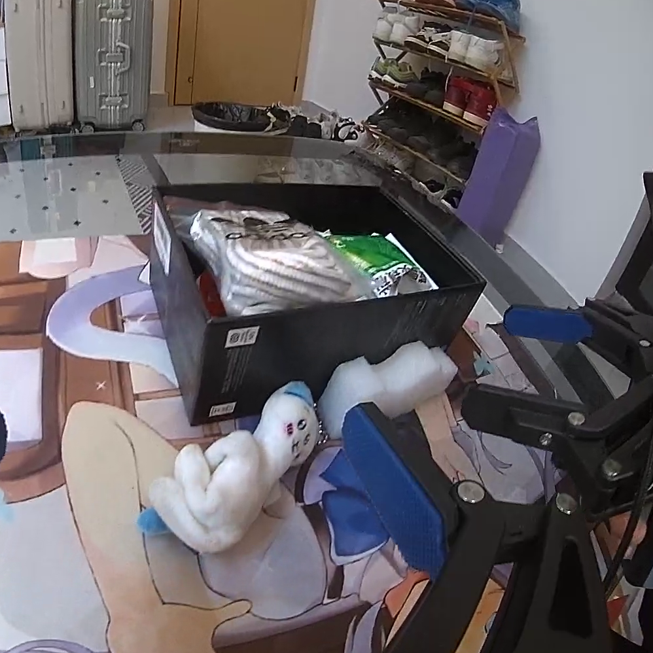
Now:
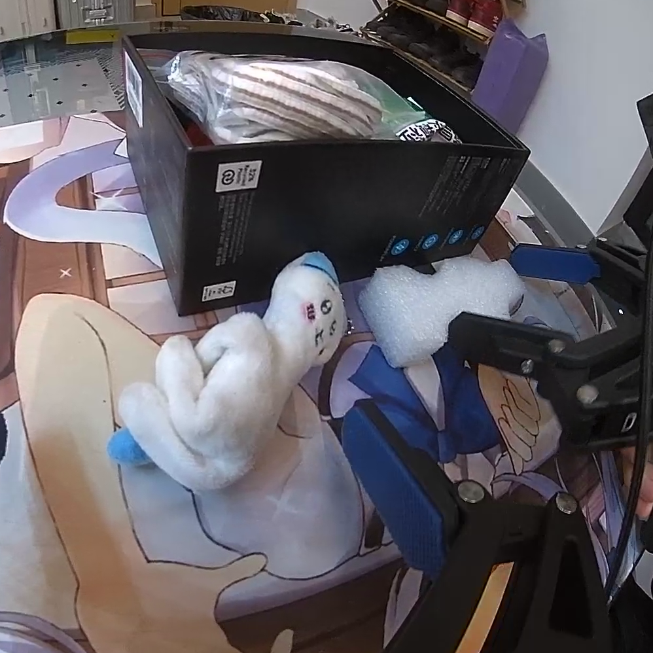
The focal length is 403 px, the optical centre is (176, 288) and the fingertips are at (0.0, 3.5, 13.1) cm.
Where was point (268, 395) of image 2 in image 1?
[255, 488]
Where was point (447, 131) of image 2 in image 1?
[416, 271]
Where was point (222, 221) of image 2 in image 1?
[228, 364]
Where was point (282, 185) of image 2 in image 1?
[274, 337]
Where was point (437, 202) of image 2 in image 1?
[399, 335]
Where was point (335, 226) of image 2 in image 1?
[312, 361]
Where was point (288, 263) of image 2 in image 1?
[275, 390]
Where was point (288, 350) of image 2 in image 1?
[271, 457]
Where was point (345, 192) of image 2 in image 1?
[321, 338]
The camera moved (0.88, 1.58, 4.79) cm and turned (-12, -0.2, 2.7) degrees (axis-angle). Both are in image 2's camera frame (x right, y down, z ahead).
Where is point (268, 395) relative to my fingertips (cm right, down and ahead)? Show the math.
Match in image 1: (255, 488)
Lens distortion: too large to triangulate
Estimated depth ≈ 10.6 cm
Right of the camera = (x − centre x) × depth / focal length = (268 − 176) × 10.6 / 403 = 2.4 cm
Down from the camera = (y − centre y) × depth / focal length = (395 − 288) × 10.6 / 403 = 2.8 cm
From the fingertips = (right, down, depth) − fingertips = (2.4, 2.8, 10.6) − (0.0, 3.5, 13.1) = (2.4, -0.7, -2.5) cm
Between the fingers? maybe
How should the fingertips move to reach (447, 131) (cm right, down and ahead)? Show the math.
Match in image 1: (416, 271)
Lens distortion: too large to triangulate
Estimated depth ≈ 14.3 cm
Right of the camera ≈ 12.4 cm
Down from the camera ≈ -7.2 cm
From the fingertips = (right, down, depth) − fingertips = (12.4, -7.2, 14.3) − (0.0, 3.5, 13.1) = (12.4, -10.7, 1.2) cm
Between the fingers? no
